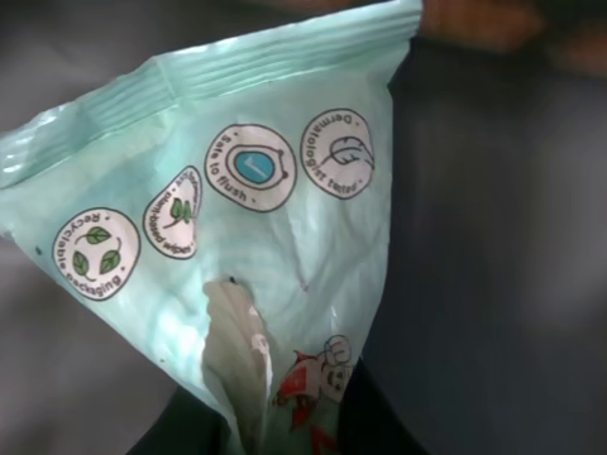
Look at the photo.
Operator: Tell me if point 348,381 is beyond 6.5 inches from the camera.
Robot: No
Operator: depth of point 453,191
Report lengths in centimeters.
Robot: ~11.2 centimeters
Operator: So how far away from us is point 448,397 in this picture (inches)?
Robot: ~4.5 inches
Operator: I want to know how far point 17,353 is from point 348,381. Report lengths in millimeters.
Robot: ~81 millimeters
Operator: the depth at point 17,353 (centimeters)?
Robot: ~9.6 centimeters
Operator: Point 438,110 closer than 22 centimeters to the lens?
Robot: Yes
